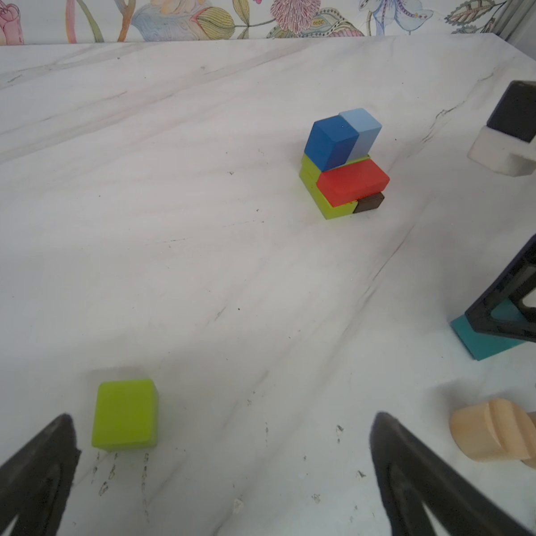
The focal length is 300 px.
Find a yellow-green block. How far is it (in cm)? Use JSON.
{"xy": [125, 414], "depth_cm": 16.1}
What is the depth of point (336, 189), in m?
0.271
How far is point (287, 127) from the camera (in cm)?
36.3
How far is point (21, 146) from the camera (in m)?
0.308
